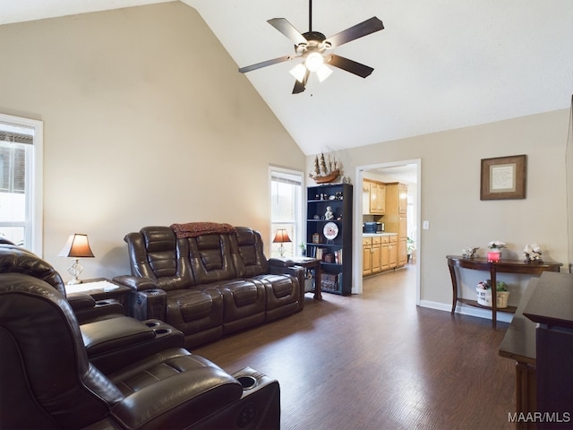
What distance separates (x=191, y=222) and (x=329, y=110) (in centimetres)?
271

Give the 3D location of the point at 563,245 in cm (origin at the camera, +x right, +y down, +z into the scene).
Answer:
(316, 35, 337)

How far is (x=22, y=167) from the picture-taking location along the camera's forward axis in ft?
9.18

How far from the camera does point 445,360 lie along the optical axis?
2699 millimetres

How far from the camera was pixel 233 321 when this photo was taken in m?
3.23

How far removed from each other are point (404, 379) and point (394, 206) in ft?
18.8

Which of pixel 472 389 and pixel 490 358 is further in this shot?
pixel 490 358

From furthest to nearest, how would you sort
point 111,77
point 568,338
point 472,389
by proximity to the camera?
point 111,77, point 472,389, point 568,338

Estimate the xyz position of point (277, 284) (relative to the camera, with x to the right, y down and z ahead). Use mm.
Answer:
(-107, 875, 3730)

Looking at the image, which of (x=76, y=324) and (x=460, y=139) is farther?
(x=460, y=139)

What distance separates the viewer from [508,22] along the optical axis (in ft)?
9.24

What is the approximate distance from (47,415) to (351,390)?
2002mm

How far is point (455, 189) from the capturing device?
414 cm

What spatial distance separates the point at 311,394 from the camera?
220cm

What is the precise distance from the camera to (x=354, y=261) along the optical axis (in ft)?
17.0

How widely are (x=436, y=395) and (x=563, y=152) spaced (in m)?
3.16

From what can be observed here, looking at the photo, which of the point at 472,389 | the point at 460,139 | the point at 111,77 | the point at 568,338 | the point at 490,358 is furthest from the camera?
the point at 460,139

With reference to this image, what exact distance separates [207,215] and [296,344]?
2177mm

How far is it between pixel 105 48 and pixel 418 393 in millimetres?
4445

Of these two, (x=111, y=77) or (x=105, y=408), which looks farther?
(x=111, y=77)

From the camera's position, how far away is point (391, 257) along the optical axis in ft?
23.6

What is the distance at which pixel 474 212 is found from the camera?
3982 mm

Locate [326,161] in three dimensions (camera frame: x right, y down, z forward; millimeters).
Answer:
(741, -991, 5500)
